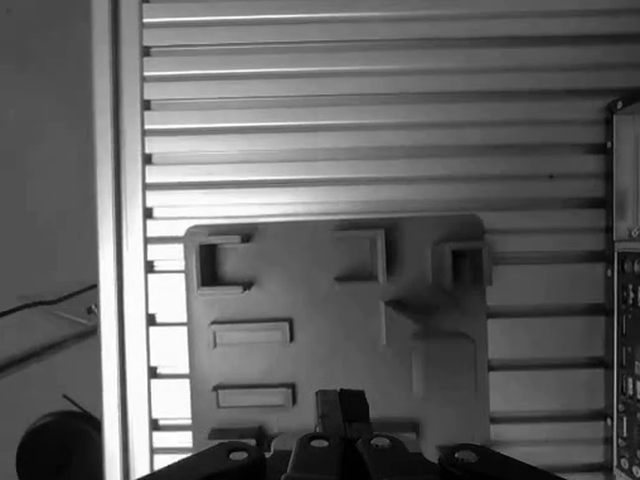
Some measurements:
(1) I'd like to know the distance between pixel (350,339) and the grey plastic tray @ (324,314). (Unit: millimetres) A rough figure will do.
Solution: about 26 millimetres
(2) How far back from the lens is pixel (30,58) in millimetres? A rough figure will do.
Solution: about 1134 millimetres
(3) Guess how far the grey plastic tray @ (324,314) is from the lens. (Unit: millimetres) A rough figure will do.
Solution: about 357 millimetres
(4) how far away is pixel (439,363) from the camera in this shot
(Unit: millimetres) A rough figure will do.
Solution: about 222 millimetres
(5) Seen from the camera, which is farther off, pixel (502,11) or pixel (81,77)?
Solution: pixel (81,77)
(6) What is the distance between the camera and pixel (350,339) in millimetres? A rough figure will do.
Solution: about 357 millimetres
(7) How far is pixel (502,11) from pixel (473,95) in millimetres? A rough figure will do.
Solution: about 64 millimetres
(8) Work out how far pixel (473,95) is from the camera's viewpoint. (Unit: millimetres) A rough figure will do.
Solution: about 369 millimetres
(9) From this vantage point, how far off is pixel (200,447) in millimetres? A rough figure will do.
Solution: about 350 millimetres
